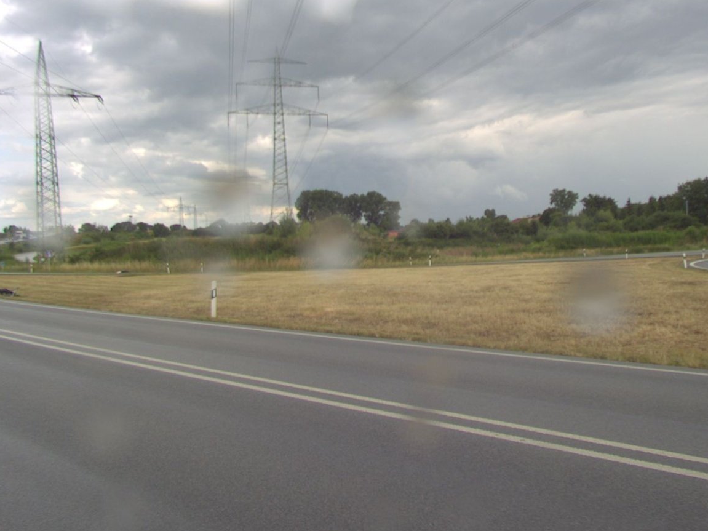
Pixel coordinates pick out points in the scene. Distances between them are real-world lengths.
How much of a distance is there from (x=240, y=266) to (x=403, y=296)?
5385 cm

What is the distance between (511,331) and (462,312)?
322 cm

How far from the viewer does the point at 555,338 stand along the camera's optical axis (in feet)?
39.5

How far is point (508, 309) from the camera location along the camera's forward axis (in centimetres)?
1695

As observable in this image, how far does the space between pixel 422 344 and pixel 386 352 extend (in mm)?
1318

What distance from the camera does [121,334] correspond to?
13663 millimetres

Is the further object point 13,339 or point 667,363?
point 13,339

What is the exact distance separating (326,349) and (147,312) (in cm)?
1273

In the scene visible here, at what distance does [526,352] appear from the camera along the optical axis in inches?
381

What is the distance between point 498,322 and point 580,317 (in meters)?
1.93

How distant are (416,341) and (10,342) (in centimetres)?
812

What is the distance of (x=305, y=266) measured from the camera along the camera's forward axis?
7508 centimetres

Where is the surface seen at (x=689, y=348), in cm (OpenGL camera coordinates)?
(576, -138, -1033)

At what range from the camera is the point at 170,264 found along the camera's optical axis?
79.7m

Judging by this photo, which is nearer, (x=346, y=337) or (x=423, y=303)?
(x=346, y=337)

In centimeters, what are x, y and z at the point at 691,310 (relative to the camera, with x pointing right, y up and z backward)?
(818, -106, -1457)

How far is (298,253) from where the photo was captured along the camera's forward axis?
79209 millimetres

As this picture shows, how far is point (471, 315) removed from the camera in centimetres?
1576

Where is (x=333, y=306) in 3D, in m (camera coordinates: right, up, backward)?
(-0.67, -1.32, -20.42)

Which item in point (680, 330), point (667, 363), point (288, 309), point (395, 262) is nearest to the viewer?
point (667, 363)

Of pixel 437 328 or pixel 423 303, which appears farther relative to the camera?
pixel 423 303

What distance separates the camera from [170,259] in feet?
263

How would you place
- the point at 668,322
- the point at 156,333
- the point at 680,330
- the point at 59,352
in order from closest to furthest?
the point at 59,352 < the point at 680,330 < the point at 668,322 < the point at 156,333
